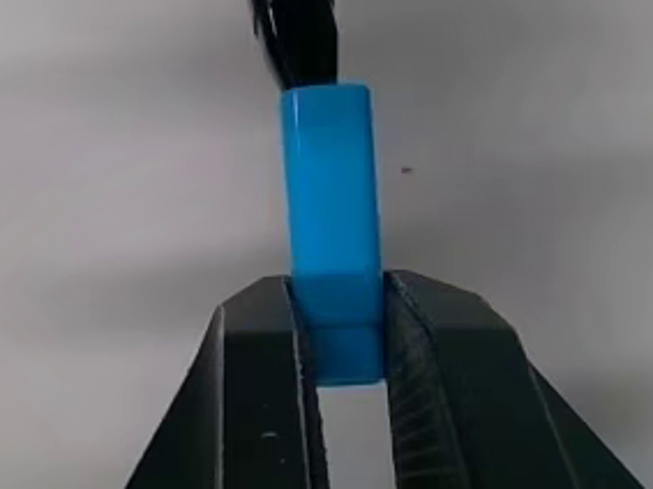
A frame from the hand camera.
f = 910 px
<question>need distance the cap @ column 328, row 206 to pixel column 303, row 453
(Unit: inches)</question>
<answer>~1.5 in</answer>
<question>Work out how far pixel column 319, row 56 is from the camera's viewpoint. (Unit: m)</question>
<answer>~0.112 m</answer>
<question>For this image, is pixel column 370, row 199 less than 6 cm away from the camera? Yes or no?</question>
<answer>No</answer>
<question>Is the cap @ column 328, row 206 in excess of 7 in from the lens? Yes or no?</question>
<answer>No</answer>
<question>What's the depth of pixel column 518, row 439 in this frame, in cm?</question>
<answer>~7.0 cm</answer>
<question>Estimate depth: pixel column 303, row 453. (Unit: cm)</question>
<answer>~6.8 cm</answer>
